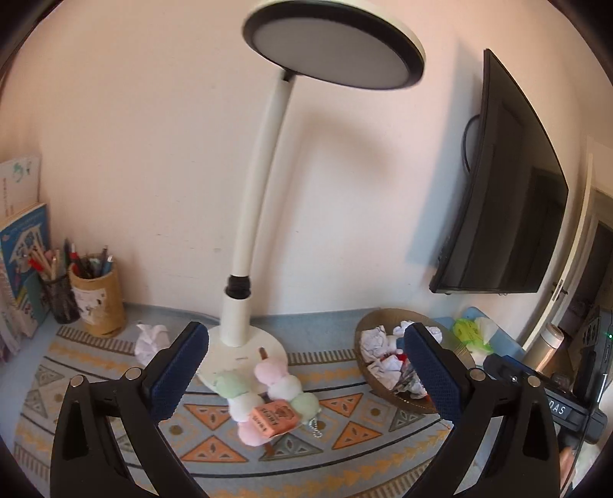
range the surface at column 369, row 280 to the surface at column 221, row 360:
0.330 m.
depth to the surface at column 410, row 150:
0.378 m.
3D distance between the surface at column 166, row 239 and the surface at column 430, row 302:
0.648 m.
